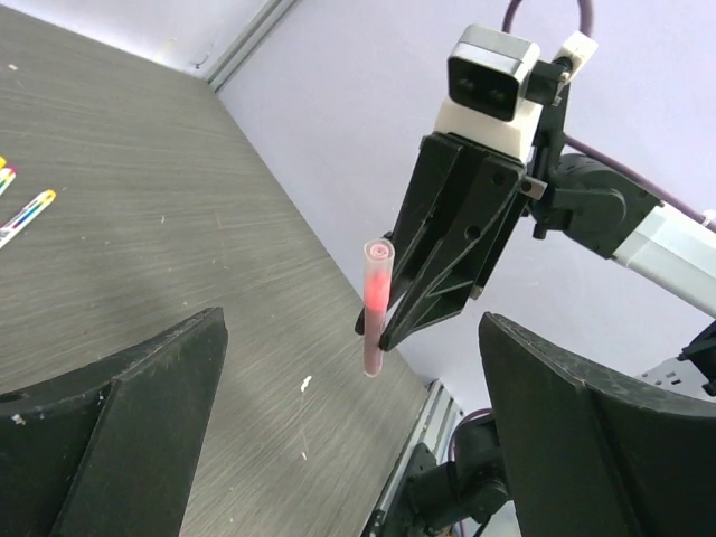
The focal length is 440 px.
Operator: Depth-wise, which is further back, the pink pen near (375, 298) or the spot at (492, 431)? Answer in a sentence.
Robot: In this photo, of the pink pen near (375, 298) and the spot at (492, 431), the more distant one is the spot at (492, 431).
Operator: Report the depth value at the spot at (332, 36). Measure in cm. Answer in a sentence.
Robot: The distance between the lens and the spot at (332, 36) is 78.0 centimeters.
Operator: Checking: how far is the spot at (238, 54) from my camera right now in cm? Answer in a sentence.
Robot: The spot at (238, 54) has a depth from the camera of 82.6 centimeters.
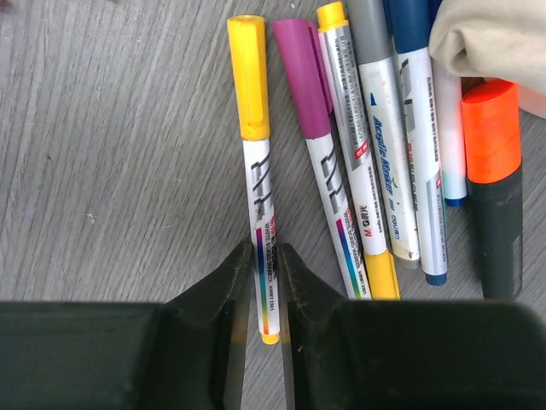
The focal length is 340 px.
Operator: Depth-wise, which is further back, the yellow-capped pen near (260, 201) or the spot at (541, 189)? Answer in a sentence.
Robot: In this photo, of the yellow-capped pen near (260, 201) and the spot at (541, 189), the more distant one is the spot at (541, 189).
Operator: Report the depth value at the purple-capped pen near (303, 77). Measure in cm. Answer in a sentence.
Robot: The distance between the lens and the purple-capped pen near (303, 77) is 11.7 centimeters.
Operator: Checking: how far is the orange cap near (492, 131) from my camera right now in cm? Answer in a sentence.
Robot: The orange cap near (492, 131) has a depth from the camera of 12.1 centimeters.
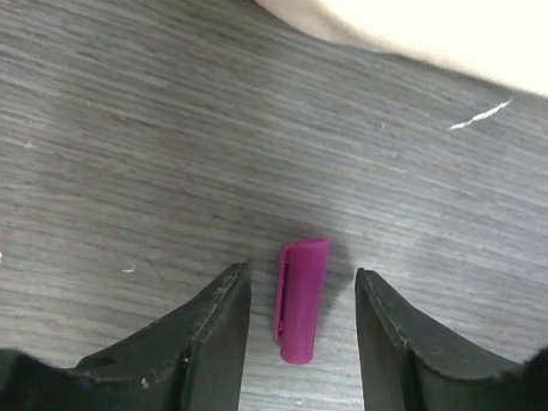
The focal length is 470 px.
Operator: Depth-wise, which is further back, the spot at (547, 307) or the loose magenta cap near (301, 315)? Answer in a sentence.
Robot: In this photo, of the spot at (547, 307) and the loose magenta cap near (301, 315), the more distant one is the spot at (547, 307).
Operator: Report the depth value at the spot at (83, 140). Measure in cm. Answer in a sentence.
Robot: The distance between the lens and the spot at (83, 140) is 14.0 centimeters.
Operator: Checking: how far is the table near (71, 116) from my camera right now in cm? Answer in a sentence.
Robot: The table near (71, 116) has a depth from the camera of 13.9 centimeters.
